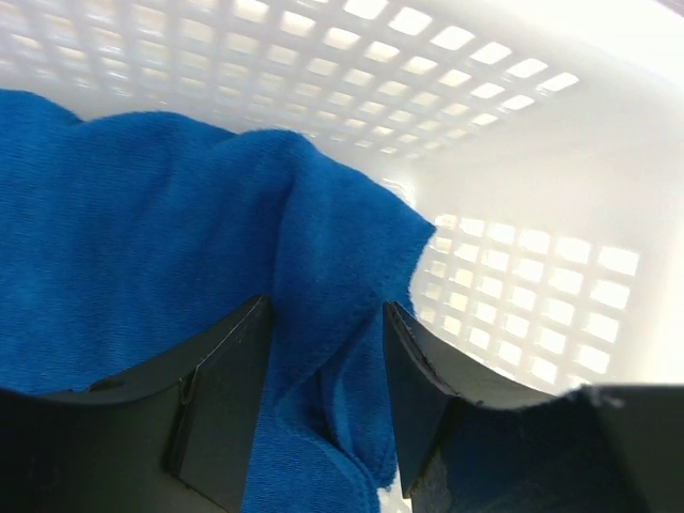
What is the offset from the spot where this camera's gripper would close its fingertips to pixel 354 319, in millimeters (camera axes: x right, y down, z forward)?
(10, 3, 1)

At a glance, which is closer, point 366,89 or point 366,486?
point 366,89

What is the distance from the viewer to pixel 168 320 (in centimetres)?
15.3

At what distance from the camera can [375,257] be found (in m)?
0.152

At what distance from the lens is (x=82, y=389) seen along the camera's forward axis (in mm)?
147

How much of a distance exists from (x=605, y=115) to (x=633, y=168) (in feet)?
0.060

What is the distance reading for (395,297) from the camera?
16.0 cm

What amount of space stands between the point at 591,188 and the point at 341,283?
84 mm

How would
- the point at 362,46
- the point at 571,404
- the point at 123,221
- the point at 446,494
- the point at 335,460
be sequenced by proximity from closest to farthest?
1. the point at 571,404
2. the point at 446,494
3. the point at 362,46
4. the point at 123,221
5. the point at 335,460

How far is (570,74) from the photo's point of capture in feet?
0.325

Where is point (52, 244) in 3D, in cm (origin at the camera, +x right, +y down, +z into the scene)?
(-9.3, -0.6, 13.4)

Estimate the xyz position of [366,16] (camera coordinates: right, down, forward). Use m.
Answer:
(0.005, -0.051, 0.087)

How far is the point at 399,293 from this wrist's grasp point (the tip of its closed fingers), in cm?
3.0

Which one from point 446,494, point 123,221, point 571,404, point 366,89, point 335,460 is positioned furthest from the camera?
point 335,460

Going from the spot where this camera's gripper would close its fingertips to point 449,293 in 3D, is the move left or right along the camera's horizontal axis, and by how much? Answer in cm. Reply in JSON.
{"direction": "right", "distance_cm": 5.2}

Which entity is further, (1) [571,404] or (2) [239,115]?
(2) [239,115]

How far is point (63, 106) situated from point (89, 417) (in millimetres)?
135

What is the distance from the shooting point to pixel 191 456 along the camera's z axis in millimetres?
75

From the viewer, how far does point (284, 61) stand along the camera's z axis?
10.8 cm

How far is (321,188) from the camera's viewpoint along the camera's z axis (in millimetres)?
150

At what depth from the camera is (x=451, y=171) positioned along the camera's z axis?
16.3 cm

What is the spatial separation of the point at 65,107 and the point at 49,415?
0.447 ft

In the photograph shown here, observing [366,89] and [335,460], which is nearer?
[366,89]

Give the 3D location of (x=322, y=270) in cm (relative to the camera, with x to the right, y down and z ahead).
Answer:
(-0.6, 0.3, 14.7)

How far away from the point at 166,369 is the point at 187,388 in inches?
0.46

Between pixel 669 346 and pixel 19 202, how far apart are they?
0.639 feet

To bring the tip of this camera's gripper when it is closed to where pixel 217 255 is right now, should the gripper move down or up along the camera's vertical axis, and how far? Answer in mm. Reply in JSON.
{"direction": "up", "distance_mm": 19}
